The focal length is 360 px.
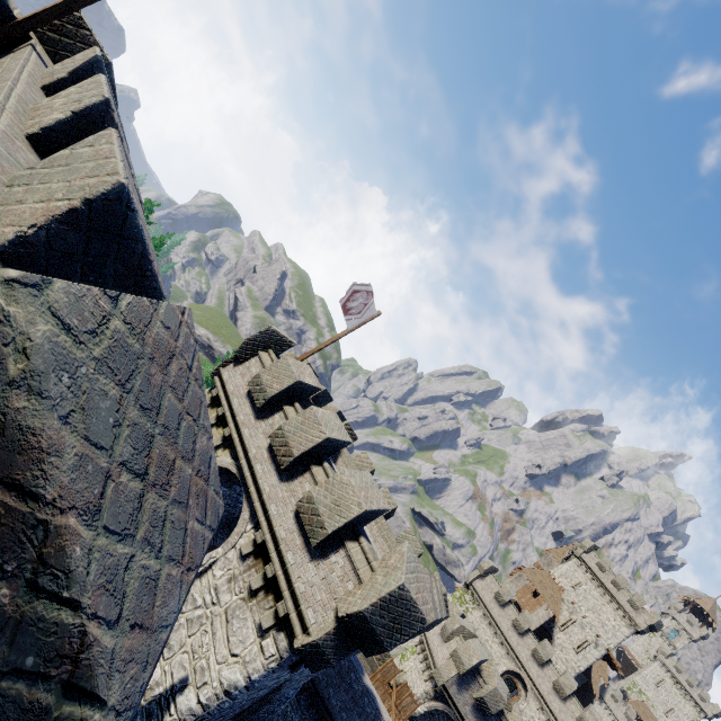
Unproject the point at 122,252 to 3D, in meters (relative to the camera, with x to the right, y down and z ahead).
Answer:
(-1.80, -0.81, 2.72)

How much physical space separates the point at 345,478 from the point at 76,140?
29.7ft

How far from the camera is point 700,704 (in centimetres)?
7338

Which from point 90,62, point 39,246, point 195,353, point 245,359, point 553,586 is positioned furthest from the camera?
point 553,586

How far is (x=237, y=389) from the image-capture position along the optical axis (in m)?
13.9

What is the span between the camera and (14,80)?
454cm

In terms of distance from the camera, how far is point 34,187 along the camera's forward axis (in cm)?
279

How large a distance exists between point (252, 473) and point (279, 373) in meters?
3.54

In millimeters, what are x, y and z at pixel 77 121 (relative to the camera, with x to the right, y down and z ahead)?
(-3127, -2642, 3979)

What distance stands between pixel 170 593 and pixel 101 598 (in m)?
0.48

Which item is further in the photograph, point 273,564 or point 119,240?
point 273,564

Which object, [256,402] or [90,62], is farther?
[256,402]

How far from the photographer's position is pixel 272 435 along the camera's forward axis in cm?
1196

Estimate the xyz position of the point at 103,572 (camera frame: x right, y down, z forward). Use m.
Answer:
(-0.72, 0.60, 1.01)

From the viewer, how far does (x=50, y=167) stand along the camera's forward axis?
2.98 m

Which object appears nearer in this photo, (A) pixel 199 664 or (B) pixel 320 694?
(A) pixel 199 664

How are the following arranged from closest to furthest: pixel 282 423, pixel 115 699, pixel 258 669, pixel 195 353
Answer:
pixel 115 699
pixel 195 353
pixel 258 669
pixel 282 423

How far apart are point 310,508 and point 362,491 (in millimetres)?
1543

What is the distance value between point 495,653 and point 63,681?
53.5 metres

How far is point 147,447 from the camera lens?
1369 millimetres

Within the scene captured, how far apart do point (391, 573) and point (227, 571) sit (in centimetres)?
511

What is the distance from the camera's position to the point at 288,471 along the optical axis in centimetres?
1146

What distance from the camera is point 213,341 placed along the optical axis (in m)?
77.6
